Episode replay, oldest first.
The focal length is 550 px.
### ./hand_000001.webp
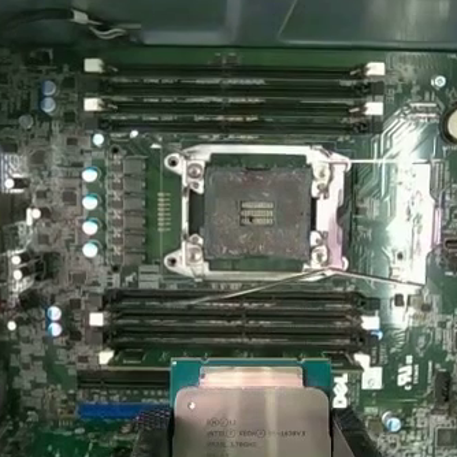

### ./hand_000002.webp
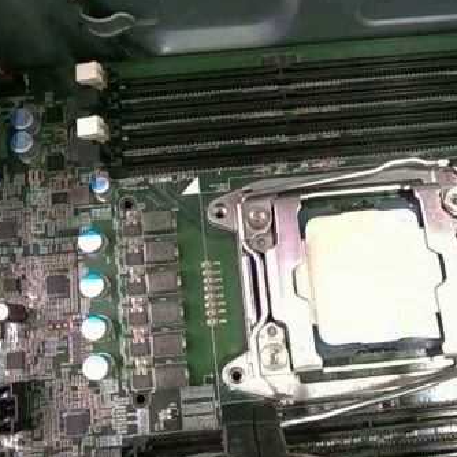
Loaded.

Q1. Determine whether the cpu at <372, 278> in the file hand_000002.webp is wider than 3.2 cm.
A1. yes

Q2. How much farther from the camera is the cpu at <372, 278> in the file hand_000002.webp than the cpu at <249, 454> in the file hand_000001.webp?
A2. 3.1 cm

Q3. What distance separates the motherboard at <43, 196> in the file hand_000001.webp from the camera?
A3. 30.2 cm

